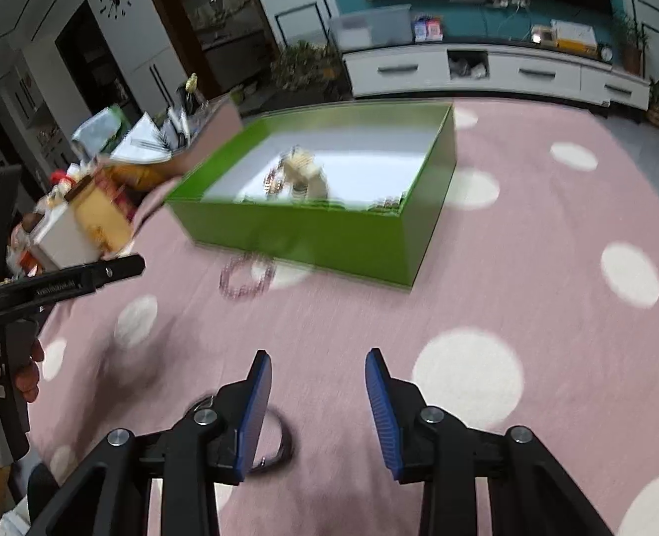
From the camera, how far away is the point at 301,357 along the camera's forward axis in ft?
0.70

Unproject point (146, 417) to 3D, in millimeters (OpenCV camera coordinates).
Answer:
(-156, 127, 205)

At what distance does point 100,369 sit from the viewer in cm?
25.7

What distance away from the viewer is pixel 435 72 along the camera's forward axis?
4.660ft

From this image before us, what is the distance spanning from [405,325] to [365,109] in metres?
0.27

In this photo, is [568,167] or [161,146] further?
[161,146]

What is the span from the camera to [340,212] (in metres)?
0.20

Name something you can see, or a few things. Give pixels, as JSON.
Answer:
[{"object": "box", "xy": [297, 176]}, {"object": "dark ring", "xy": [277, 442]}]

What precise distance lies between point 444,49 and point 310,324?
1.77 meters

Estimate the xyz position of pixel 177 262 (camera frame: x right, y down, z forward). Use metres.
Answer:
(-0.187, -0.008, 0.344)

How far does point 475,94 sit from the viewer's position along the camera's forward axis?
1.45 m

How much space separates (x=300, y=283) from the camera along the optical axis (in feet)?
0.86

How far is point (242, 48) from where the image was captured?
2.80m

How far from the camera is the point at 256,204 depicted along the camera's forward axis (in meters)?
0.23

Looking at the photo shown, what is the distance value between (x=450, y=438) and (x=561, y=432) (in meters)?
0.13

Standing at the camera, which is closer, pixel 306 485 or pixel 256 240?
pixel 306 485

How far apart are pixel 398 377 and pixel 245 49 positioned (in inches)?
153.23

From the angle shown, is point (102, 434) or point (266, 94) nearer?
point (102, 434)
